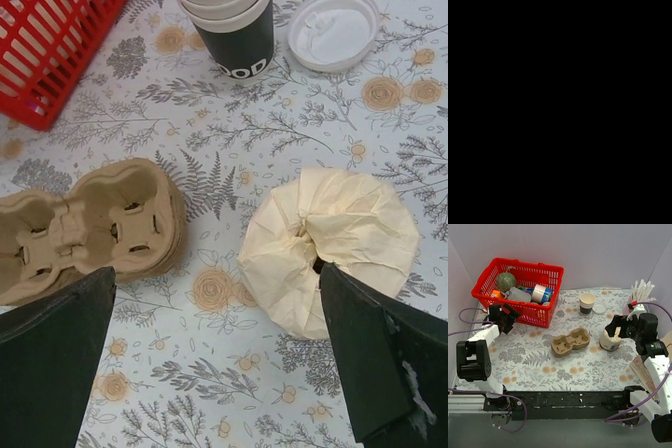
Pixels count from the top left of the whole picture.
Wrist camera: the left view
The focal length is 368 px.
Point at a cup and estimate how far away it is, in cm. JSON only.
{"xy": [229, 31], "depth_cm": 32.8}
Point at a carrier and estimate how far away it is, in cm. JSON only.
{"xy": [128, 220], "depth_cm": 37.2}
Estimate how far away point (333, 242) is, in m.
0.23
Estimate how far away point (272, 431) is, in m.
0.33
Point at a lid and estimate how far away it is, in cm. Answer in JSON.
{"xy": [332, 31], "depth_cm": 39.3}
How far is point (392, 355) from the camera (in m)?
0.09
